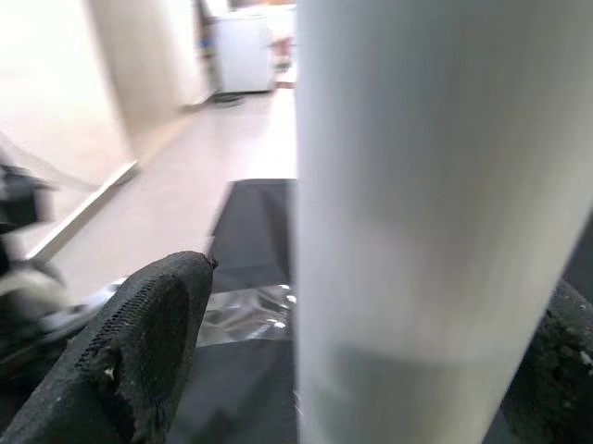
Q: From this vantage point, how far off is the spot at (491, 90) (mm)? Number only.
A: 36
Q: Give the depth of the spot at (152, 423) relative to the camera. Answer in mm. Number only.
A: 67
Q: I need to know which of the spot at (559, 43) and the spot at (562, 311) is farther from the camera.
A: spot at (562, 311)
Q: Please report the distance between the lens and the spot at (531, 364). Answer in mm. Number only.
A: 65
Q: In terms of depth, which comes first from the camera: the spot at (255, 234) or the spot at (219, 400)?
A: spot at (219, 400)
